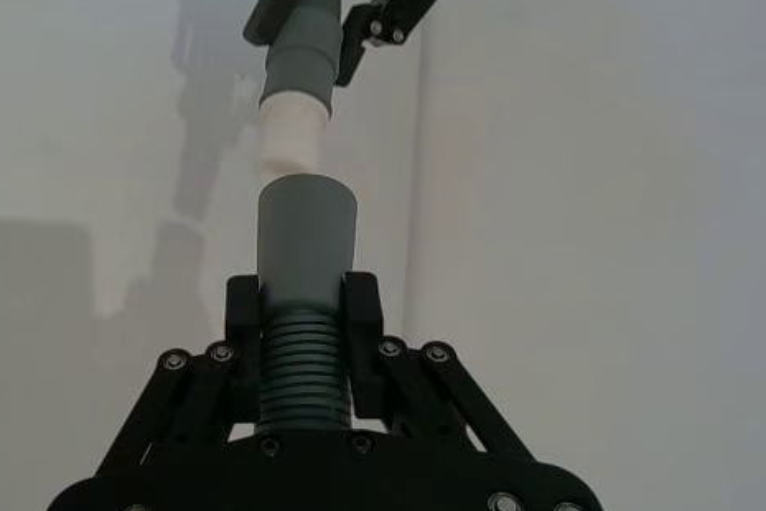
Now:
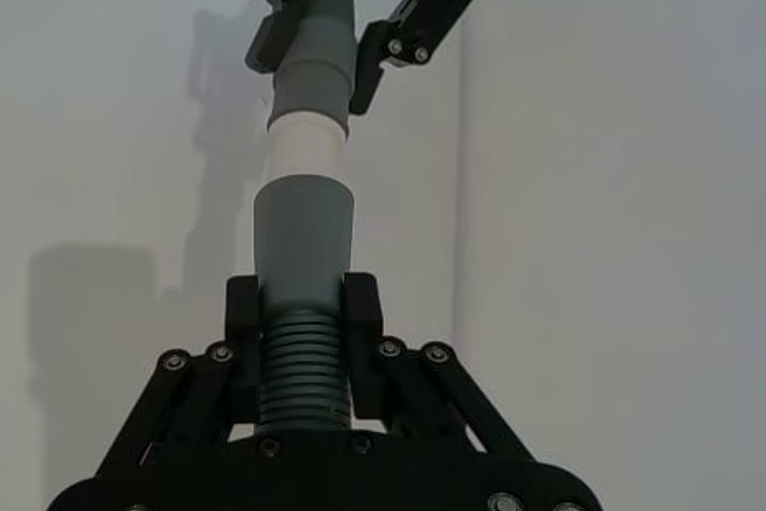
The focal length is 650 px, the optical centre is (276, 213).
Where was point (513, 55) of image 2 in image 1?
[471, 44]
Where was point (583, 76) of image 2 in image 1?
[535, 68]
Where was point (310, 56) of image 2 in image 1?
[303, 38]
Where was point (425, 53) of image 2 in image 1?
[402, 35]
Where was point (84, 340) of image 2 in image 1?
[75, 289]
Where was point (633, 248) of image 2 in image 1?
[570, 228]
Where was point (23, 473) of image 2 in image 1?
[20, 407]
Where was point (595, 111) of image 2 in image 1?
[544, 101]
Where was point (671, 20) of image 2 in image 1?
[616, 21]
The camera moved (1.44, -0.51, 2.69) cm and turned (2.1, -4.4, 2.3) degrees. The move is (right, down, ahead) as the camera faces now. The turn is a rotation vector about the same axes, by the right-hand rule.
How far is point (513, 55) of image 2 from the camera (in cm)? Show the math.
In image 1: (471, 44)
Lens distortion: small
Corrected for the turn = (471, 44) rotated by (-2.1, 4.4, -2.3) degrees = (518, 56)
Parallax in x = 518 - 513 = 5 px, too small to triangulate
Depth by eye ≈ 62.2 cm
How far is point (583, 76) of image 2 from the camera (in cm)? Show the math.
In image 1: (535, 68)
Lens distortion: small
Corrected for the turn = (535, 68) rotated by (-2.1, 4.4, -2.3) degrees = (587, 77)
Parallax in x = 587 - 583 = 4 px, too small to triangulate
Depth by eye ≈ 55.6 cm
